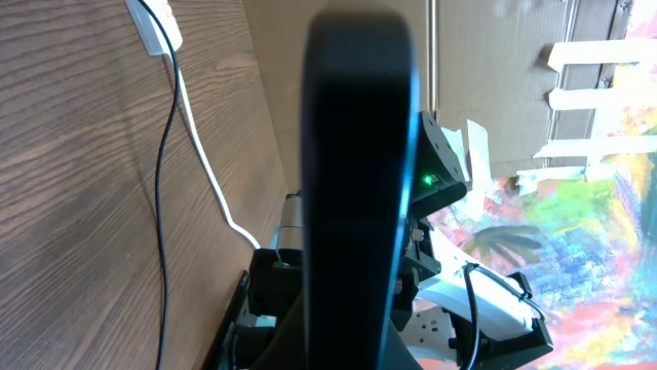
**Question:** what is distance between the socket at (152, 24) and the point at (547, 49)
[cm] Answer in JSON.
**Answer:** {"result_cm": 83.0}

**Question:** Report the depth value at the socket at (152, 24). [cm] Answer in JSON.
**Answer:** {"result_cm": 41.2}

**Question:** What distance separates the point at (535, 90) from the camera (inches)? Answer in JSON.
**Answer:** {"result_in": 32.4}

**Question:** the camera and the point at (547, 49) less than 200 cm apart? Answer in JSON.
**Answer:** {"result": true}

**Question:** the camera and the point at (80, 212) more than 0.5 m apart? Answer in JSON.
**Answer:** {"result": false}

